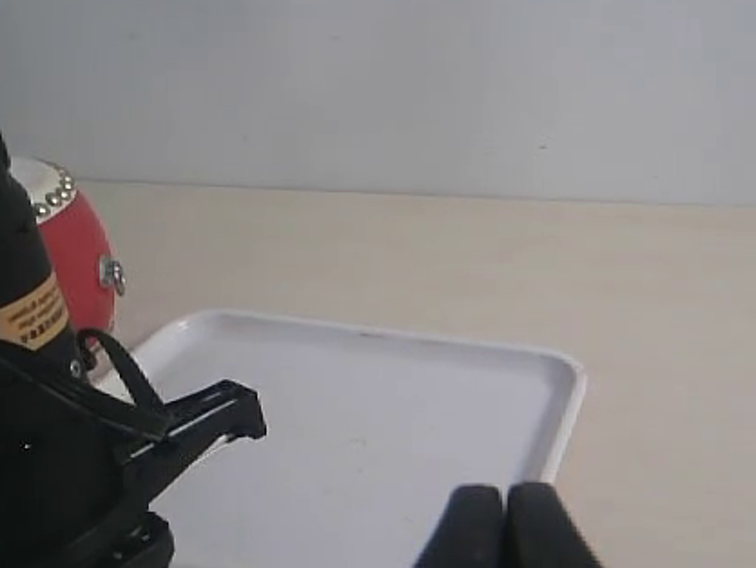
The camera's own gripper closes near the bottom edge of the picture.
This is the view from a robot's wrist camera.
(1) Align with the drum seen at (89, 274): left or right?
Solution: Left.
(2) Hey, is the white plastic tray seen at (314, 518) within 700 millimeters of your fingertips right now?
Solution: Yes.
(3) What is the depth gap between the gripper fingertips and the drum seen at (89, 274), along the approach direction only, in mm?
Solution: Around 366 millimeters.
